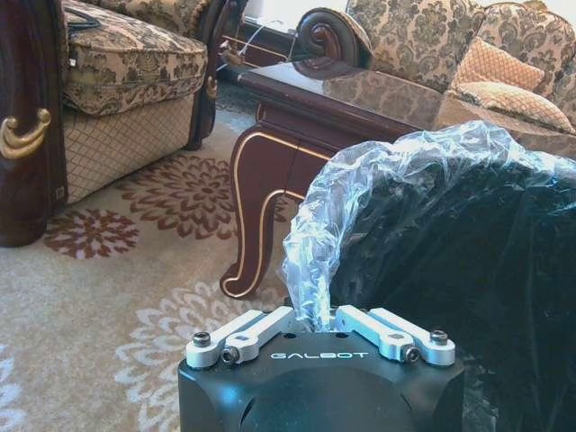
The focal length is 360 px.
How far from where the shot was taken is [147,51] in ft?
2.893

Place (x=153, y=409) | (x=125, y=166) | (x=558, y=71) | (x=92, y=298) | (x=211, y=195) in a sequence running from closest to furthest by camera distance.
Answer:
(x=153, y=409), (x=92, y=298), (x=125, y=166), (x=211, y=195), (x=558, y=71)

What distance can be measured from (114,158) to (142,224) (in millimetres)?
208

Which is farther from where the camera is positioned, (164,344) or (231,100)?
(231,100)

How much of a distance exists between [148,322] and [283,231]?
539mm

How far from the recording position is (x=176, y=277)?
2.841 feet

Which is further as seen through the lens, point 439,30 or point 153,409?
point 439,30

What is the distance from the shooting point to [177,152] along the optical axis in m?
1.461

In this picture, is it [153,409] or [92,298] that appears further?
[92,298]

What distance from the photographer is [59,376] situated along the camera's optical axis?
596mm

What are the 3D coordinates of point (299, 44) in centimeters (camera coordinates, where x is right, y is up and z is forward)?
(4.6, 85.5, 171.7)

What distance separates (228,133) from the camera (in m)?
1.808

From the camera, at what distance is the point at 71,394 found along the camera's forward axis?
1.891 ft

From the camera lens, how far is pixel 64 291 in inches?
29.27

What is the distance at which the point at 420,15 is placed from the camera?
2.037m

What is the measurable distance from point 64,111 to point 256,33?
126.9 centimetres

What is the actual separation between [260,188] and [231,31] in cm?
99.3

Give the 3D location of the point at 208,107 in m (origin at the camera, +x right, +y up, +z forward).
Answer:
(-0.331, 0.458, 1.437)

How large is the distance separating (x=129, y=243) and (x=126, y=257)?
5.9 cm

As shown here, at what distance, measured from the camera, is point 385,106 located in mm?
661

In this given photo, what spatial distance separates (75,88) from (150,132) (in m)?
0.368

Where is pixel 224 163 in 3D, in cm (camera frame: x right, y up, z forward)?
(-27.3, 23.8, 148.6)

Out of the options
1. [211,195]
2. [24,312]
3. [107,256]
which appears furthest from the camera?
[211,195]
